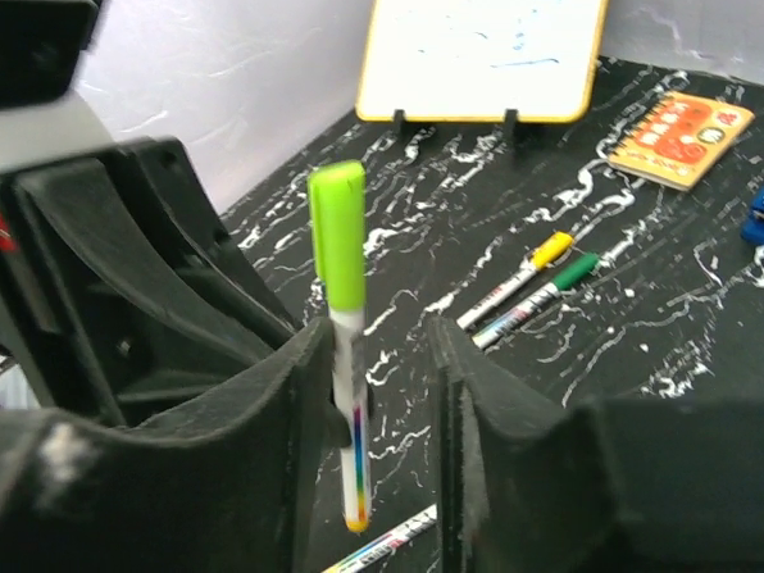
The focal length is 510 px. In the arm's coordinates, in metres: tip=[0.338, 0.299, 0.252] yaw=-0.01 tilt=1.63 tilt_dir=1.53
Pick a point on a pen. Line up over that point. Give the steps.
Pen: at (335, 185)
Going straight down, the gripper lands at: (381, 326)
Offset right in the picture ≈ 0.007 m (measured parallel to the ground, though from here the point appears left of the landing spot)
Offset up in the picture ≈ 0.012 m
Picture right, in the arm's axes = (cos(yaw), sin(yaw)) = (cos(-0.01), sin(-0.01)) = (1.000, -0.010)
Picture up, in the arm's axes = (-sin(yaw), cos(yaw)) = (0.010, 1.000)
Move = offset right · picture right + offset up · picture up = 0.007 · (1.000, -0.010) + 0.012 · (0.010, 1.000) = (0.007, 0.012) m
Target = tip + move = (0.338, 0.299) + (0.007, 0.012) = (0.345, 0.311) m
Length of the move = √(0.007² + 0.012²) = 0.014 m
Already lined up (within 0.02 m)? 0.014 < 0.02, so yes
